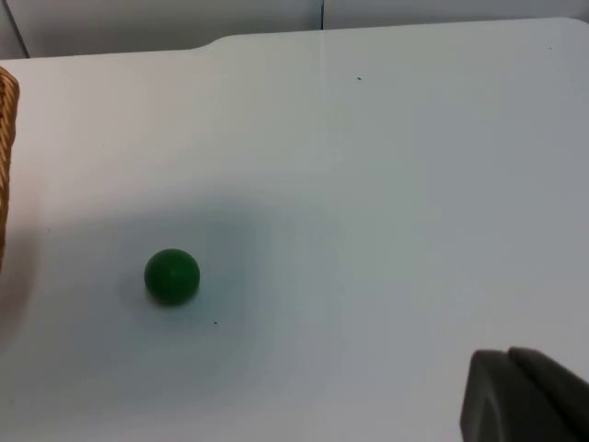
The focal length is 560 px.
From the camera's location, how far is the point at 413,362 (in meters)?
0.431

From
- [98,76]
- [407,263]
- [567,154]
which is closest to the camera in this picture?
[407,263]

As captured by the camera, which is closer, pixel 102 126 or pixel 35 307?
pixel 35 307

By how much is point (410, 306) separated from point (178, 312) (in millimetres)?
192

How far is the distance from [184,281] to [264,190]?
148 millimetres

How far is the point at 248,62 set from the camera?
70.5cm

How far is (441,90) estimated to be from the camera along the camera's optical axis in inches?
26.02

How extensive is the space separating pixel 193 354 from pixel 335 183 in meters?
0.225

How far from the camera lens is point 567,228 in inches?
20.39

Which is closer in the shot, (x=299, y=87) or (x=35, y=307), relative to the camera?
(x=35, y=307)

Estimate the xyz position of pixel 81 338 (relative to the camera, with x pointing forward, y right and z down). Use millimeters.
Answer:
(448, -168, 80)

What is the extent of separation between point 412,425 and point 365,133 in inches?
12.78

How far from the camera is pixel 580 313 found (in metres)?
0.458

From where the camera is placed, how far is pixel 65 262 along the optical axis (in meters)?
0.498

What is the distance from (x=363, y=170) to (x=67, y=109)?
1.131 ft

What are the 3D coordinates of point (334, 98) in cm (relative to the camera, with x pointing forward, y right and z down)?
(65.5, 4.8, -16.2)

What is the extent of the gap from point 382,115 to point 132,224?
0.983 feet

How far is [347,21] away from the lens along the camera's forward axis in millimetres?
777

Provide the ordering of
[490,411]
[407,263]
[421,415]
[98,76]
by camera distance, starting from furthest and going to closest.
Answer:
[98,76] → [407,263] → [421,415] → [490,411]

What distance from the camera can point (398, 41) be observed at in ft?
2.398

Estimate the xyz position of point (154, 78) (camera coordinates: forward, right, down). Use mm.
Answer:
(682, -168, -191)

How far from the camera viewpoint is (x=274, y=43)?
73.2 cm
